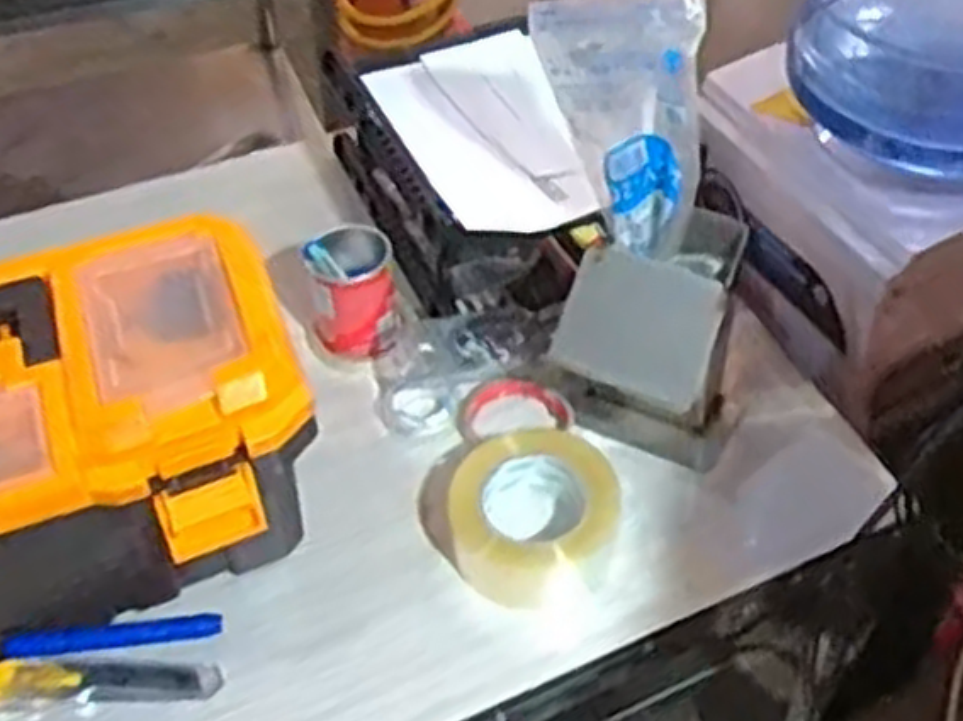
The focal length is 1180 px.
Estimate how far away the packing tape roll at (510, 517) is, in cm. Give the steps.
Edges: (420, 514), (622, 514)
Actual span: about 15.0 cm
Span in the image = 622 - 420 = 202 px
Depth = focal length * actual span / span in the image = 1180 * 15.0 / 202 = 87.6 cm
